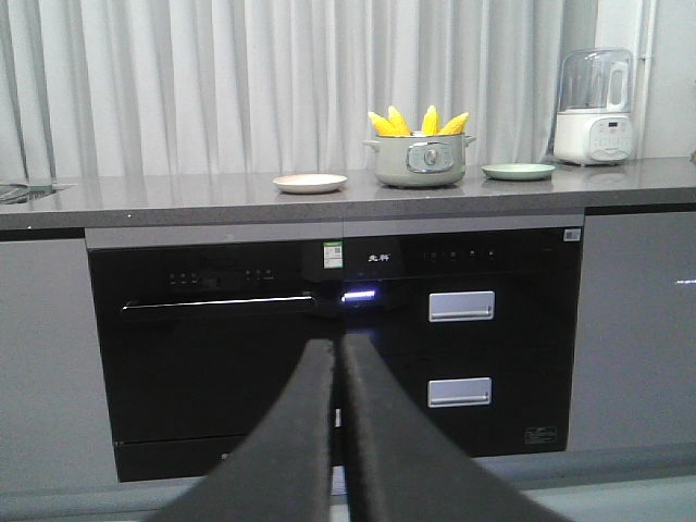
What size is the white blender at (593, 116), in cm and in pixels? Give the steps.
True span ≈ 36.3 cm
Edge pixels: (593, 49), (593, 163)
Span in the image = 163 - 49 = 114 px
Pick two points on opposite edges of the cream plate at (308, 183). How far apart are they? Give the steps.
True span ≈ 17.9 cm
Edge pixels: (274, 183), (344, 183)
Span in the image = 344 - 274 = 70 px
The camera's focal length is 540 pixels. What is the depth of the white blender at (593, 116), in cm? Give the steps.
Depth = focal length * true span / span in the image = 540 * 36.3 / 114 = 171.9 cm
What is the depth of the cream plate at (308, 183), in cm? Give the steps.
Depth = focal length * true span / span in the image = 540 * 17.9 / 70 = 138.1 cm
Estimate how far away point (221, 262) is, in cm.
127.5
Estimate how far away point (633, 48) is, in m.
1.85
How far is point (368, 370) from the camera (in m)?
0.10
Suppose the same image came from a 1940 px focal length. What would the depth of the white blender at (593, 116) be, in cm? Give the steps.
Depth = focal length * true span / span in the image = 1940 * 36.3 / 114 = 617.7 cm
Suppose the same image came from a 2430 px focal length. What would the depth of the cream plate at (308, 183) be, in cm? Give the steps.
Depth = focal length * true span / span in the image = 2430 * 17.9 / 70 = 621.4 cm
